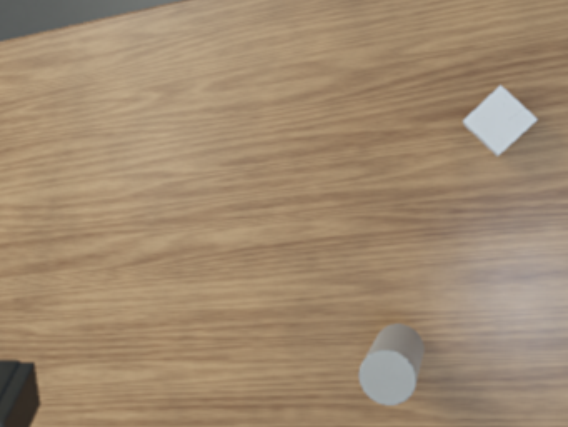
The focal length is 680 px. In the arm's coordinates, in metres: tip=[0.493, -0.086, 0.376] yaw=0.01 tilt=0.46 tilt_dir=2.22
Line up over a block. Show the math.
Block: pixel (498, 120)
Spot straight below the gripper: (431, 226)
Gap right in the image ≈ 0.039 m
Gap up in the image ≈ 0.071 m
Image right, in the arm's axes = (cos(yaw), sin(yaw)) = (cos(0.01), sin(0.01)) = (1.000, 0.010)
Image up, in the arm's axes = (-sin(yaw), cos(yaw)) = (-0.010, 1.000)
Move = gap right · image right + gap up · image up = 0.039 · (1.000, 0.010) + 0.071 · (-0.010, 1.000) = (0.038, 0.071) m
Target = tip + move = (0.493, -0.086) + (0.038, 0.071) = (0.531, -0.015) m
Length of the move = √(0.038² + 0.071²) = 0.081 m
Already lined up (within 0.02 m)? 0.081 ≥ 0.02, so no
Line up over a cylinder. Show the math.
Cylinder: pixel (392, 364)
Spot straight below the gripper: (431, 226)
Gap right in the image ≈ -0.016 m
Gap up in the image ≈ -0.078 m
Image right, in the arm's axes = (cos(yaw), sin(yaw)) = (cos(0.01), sin(0.01)) = (1.000, 0.010)
Image up, in the arm's axes = (-sin(yaw), cos(yaw)) = (-0.010, 1.000)
Move = gap right · image right + gap up · image up = -0.016 · (1.000, 0.010) + (-0.078) · (-0.010, 1.000) = (-0.015, -0.078) m
Target = tip + move = (0.493, -0.086) + (-0.015, -0.078) = (0.478, -0.164) m
Length of the move = √((-0.015)² + (-0.078)²) = 0.079 m
Already lined up (within 0.02 m)? 0.079 ≥ 0.02, so no
